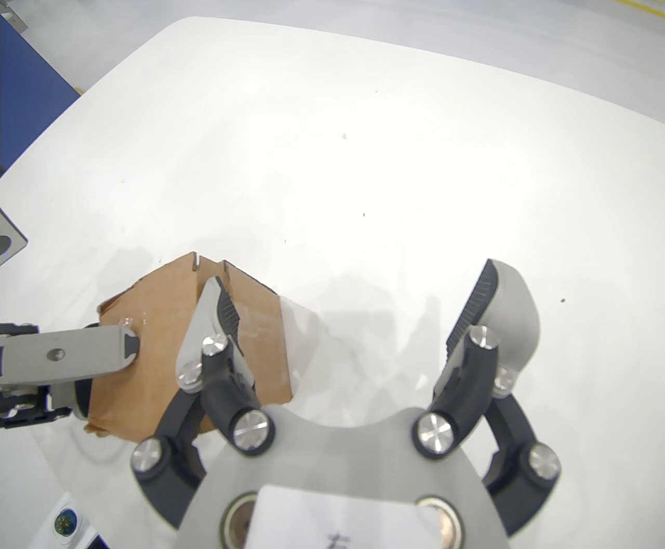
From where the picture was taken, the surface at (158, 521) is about 15.7 cm away.
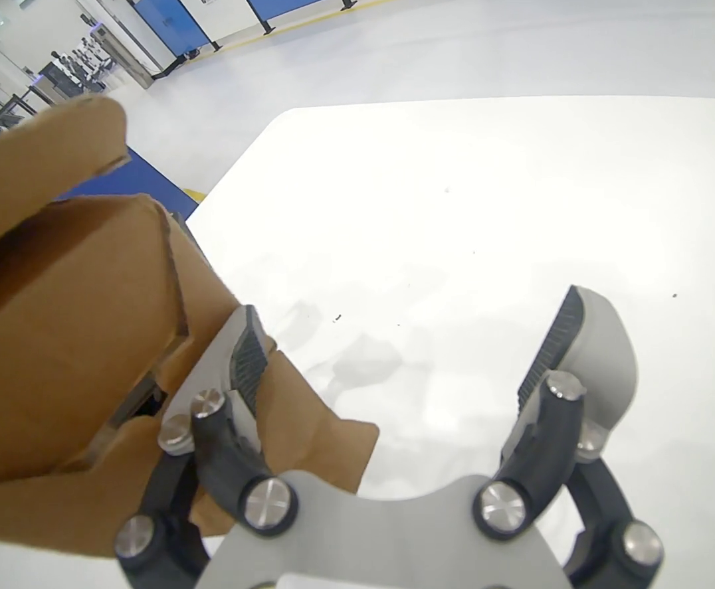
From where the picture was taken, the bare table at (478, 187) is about 37.2 cm away.
